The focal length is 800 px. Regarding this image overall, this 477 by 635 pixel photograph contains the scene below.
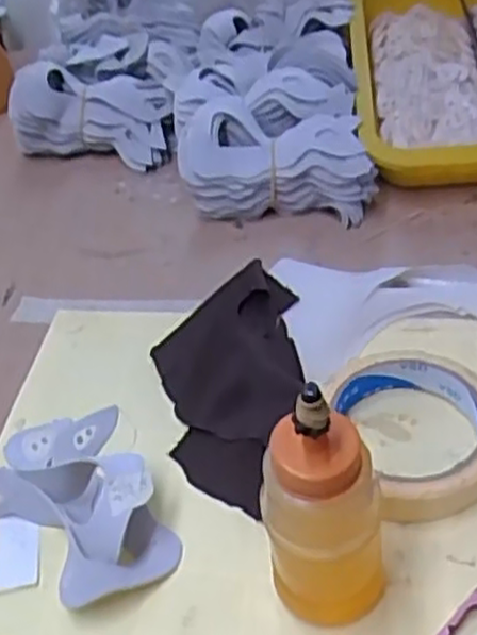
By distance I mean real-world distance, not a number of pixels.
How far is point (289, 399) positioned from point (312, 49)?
1.044 ft

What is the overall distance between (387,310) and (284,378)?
0.288 ft

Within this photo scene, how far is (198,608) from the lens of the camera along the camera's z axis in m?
0.373

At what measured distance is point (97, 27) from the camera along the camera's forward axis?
2.424ft

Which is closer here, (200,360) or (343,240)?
(200,360)

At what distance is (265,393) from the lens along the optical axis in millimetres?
448

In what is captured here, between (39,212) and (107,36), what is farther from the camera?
(107,36)

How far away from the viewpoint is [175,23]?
30.18 inches

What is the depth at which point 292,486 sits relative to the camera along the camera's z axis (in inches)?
11.75

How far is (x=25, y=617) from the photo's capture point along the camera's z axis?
38.0 cm

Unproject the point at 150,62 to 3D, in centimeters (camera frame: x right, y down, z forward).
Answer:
(-7.2, -21.1, 68.7)

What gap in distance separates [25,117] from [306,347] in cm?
32.3

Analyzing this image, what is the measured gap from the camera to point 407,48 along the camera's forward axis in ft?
2.288

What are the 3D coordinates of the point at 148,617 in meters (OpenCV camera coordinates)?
(-0.043, 0.142, 0.370)

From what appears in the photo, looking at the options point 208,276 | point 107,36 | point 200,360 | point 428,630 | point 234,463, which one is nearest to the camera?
point 428,630

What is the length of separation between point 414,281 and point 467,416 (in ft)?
0.363

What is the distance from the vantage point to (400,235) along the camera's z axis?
54.6 cm

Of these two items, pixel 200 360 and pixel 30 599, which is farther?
pixel 200 360

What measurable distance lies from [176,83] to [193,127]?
0.289 ft

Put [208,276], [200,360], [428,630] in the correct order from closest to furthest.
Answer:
[428,630]
[200,360]
[208,276]

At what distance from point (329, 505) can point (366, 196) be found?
0.317 metres

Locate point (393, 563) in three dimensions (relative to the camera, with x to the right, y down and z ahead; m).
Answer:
(0.076, 0.120, 0.380)

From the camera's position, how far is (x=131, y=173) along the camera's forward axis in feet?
2.125
